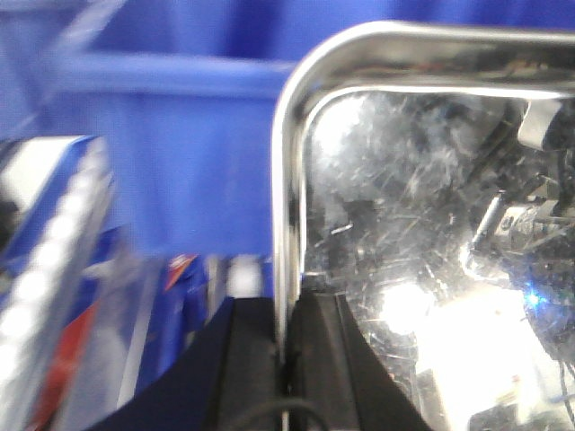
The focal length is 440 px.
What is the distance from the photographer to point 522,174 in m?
0.153

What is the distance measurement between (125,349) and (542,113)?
317mm

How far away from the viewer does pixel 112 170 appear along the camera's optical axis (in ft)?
0.949

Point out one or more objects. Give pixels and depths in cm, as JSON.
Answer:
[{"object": "tray", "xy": [422, 206], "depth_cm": 15.1}]

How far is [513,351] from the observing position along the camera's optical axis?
0.165 metres

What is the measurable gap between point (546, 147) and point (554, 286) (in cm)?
5.2

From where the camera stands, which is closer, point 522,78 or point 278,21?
point 522,78

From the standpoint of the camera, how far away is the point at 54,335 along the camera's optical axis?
343 mm

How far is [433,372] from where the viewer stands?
158 millimetres

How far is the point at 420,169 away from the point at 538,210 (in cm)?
4.9

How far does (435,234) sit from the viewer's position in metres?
0.153

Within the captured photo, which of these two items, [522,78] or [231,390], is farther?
[522,78]

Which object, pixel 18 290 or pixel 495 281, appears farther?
pixel 18 290

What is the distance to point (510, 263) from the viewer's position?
6.23 inches

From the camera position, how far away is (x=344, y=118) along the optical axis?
0.141 metres

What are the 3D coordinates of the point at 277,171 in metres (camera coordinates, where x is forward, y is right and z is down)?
(0.132, 0.000, -0.009)

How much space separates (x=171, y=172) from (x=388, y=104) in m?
0.187

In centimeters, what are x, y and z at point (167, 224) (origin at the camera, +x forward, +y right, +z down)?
(32.6, -8.1, 1.8)
